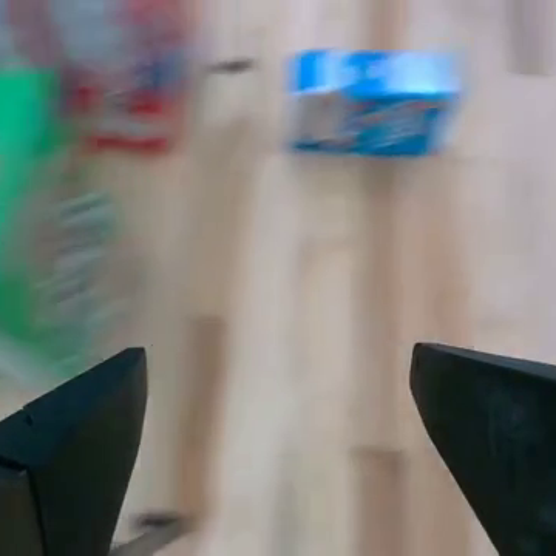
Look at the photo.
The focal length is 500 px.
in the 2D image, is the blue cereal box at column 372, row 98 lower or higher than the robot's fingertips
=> higher
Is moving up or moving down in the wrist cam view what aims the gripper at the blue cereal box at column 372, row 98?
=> up
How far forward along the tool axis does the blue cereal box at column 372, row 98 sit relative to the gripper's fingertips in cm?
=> 30.5
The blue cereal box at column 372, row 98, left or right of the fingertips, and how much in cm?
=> 9.5 to the right
